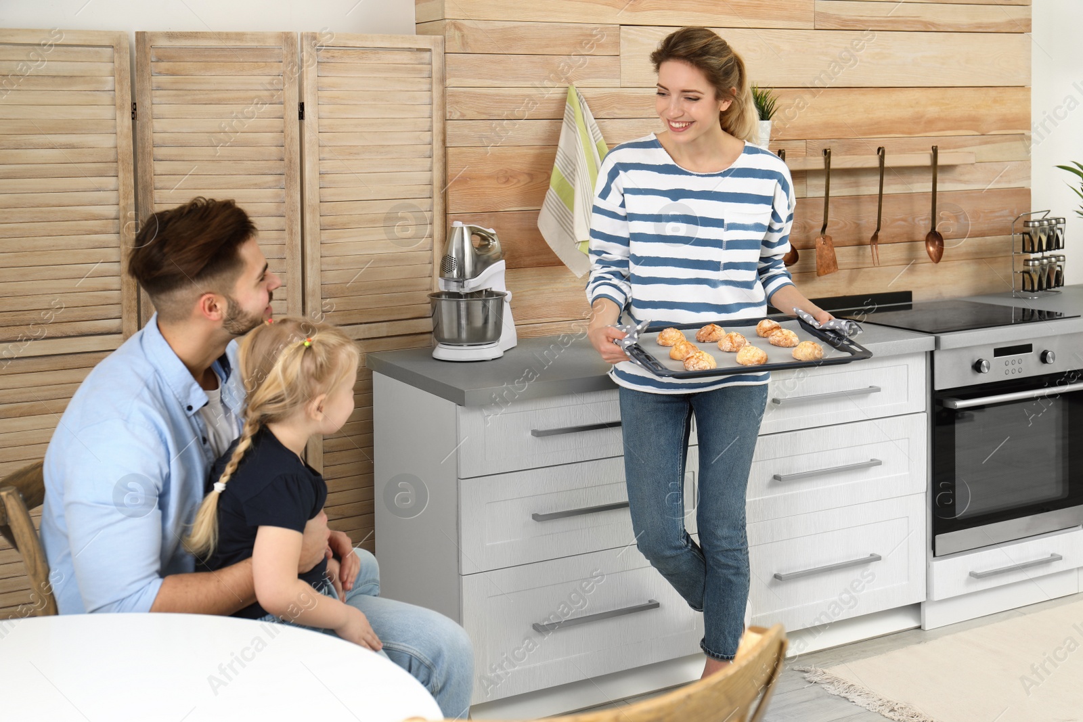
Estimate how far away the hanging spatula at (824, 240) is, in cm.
304.5
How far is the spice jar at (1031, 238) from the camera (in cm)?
330.1
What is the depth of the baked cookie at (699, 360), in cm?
194.9
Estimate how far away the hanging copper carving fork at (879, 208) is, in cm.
314.8
